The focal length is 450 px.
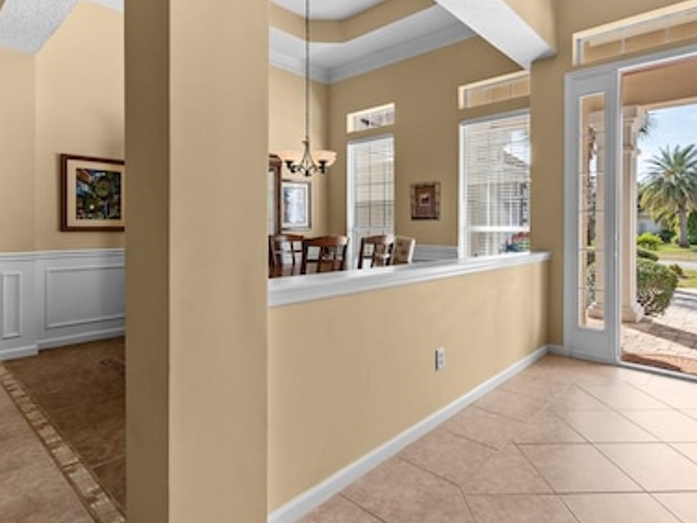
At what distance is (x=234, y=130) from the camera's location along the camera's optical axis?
146 centimetres

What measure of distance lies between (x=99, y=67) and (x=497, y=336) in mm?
4453

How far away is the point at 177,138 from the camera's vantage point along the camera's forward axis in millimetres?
1316

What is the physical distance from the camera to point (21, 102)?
3.90 metres

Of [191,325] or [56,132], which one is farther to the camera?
[56,132]

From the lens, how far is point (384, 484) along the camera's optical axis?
7.08 ft

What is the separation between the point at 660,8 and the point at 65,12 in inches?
174

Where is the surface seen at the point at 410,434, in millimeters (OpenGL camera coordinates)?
(339, -925, -2526)

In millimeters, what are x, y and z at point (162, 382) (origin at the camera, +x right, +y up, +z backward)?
(-557, -356, -1393)

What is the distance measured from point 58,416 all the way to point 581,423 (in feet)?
10.4

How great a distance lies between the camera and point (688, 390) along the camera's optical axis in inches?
127

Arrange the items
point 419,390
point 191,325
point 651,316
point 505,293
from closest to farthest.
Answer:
point 191,325
point 419,390
point 505,293
point 651,316

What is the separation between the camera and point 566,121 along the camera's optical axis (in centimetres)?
377

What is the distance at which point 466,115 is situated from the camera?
16.3 feet

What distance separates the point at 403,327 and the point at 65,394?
2454mm

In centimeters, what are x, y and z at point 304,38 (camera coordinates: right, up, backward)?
(-52, 272, -527)

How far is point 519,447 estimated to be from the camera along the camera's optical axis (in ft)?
8.14

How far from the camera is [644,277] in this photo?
19.7 ft

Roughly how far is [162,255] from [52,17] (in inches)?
125

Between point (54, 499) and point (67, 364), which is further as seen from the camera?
point (67, 364)

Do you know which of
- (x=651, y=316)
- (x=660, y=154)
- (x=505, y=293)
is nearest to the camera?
(x=505, y=293)

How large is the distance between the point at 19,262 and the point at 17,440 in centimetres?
206
